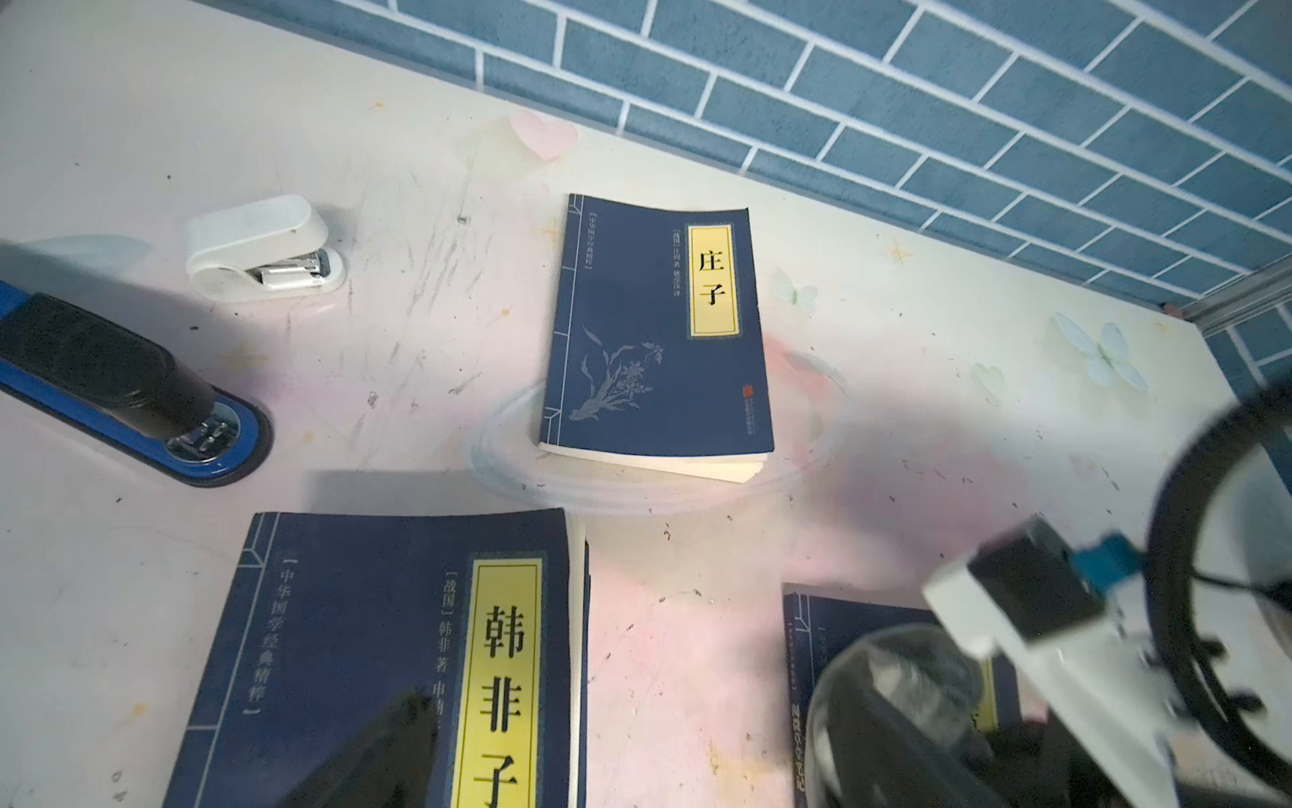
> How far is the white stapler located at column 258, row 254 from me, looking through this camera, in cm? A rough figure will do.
22cm
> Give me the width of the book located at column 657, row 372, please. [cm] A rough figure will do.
13cm
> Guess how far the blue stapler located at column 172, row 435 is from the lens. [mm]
177mm
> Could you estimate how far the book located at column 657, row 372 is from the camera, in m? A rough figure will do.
0.27m
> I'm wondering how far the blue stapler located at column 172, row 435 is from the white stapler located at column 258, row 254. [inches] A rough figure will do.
4in
